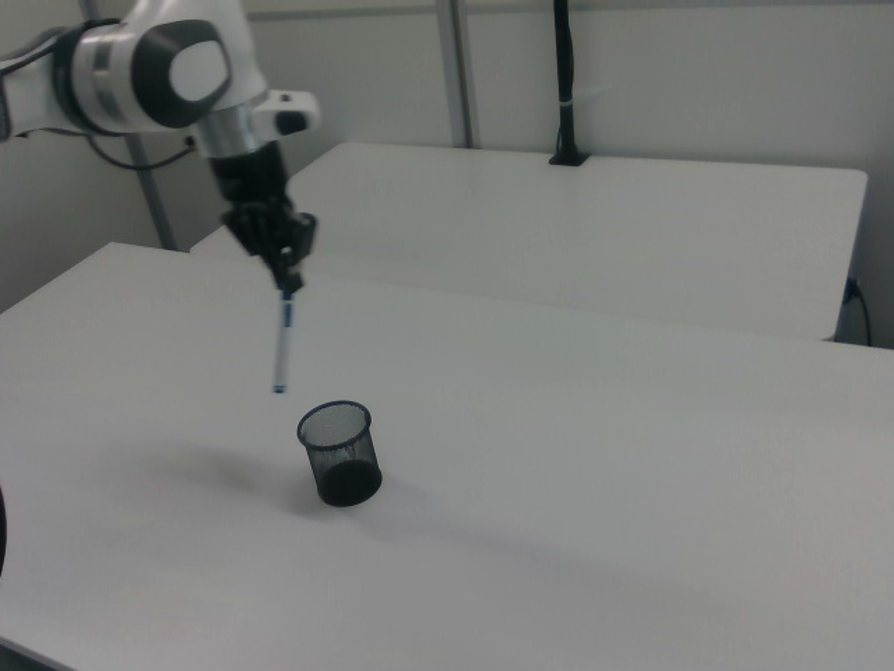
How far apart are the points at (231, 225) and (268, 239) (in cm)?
6.4
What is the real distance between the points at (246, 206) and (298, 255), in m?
0.079
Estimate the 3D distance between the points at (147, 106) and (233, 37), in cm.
12.8
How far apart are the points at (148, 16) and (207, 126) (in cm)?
12.3
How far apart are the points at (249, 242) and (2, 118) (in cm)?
30.4
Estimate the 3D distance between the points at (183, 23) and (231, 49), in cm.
5.9
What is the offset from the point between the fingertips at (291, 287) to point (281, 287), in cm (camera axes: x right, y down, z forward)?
-1.1, 0.0, -0.3
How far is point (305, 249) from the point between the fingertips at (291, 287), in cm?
6.4
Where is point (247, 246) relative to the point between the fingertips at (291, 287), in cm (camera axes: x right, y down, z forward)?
-4.7, -4.6, -1.9
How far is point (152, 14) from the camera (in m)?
0.752
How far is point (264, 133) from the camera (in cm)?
86.2
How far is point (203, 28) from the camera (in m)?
0.777
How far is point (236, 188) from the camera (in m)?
0.889
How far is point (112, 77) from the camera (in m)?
0.737
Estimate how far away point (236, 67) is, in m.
0.828
